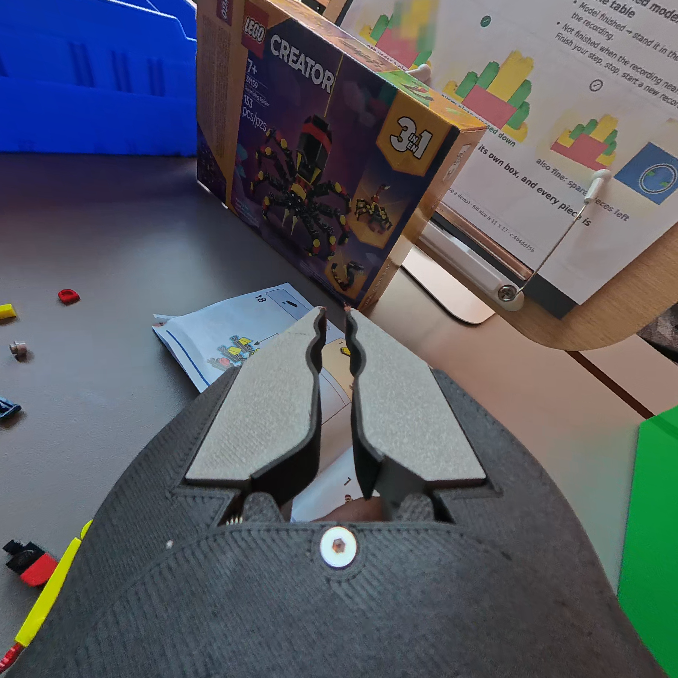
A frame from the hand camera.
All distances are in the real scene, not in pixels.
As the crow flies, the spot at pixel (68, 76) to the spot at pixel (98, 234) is 10.9 cm.
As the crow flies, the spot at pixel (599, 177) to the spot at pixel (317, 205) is 18.2 cm.
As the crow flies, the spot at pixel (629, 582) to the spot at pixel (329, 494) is 19.1 cm.
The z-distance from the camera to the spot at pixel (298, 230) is 23.4 cm.
